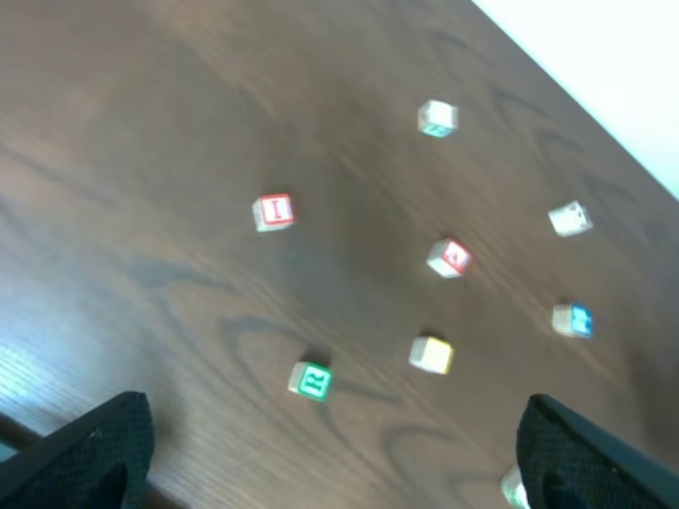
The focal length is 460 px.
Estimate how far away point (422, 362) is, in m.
0.491
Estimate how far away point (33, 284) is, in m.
0.395
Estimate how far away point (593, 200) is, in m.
0.676
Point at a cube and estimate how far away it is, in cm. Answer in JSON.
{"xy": [436, 112], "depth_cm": 55.2}
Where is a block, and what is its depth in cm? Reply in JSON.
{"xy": [273, 211], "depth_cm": 45.5}
